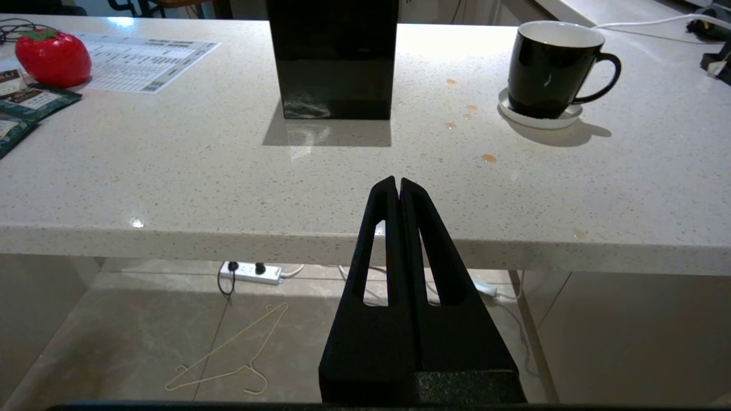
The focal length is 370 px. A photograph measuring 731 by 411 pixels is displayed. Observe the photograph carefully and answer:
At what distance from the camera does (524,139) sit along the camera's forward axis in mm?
441

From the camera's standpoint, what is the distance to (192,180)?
14.82 inches

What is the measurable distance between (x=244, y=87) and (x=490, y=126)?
0.349 metres

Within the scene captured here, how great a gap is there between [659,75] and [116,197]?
77.8cm

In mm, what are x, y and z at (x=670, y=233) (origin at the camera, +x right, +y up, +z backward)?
(274, -18, -331)

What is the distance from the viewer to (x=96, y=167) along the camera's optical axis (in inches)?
15.44

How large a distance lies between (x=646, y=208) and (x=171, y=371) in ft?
4.036

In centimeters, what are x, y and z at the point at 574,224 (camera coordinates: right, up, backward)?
(19.0, -1.0, -33.7)

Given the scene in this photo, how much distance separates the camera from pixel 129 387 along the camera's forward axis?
1073 millimetres

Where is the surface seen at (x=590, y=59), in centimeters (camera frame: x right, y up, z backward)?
(24.8, 17.0, -40.7)

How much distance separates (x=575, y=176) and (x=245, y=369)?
1.057 metres

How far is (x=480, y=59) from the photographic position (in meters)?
0.631

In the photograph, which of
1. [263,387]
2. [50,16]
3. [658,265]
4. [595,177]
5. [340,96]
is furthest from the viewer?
[263,387]

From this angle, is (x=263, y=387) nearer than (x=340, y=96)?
No

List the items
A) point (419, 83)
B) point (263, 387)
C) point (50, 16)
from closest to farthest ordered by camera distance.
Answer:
point (419, 83), point (50, 16), point (263, 387)

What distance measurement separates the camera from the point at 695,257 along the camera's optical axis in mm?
328

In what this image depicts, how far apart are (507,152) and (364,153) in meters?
0.162

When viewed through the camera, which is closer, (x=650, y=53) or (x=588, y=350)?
(x=650, y=53)

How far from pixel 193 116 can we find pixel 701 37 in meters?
0.924

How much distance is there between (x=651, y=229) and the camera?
334 millimetres

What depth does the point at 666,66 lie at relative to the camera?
2.018ft

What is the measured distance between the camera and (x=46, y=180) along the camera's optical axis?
374 millimetres

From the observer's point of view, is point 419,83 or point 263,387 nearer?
point 419,83
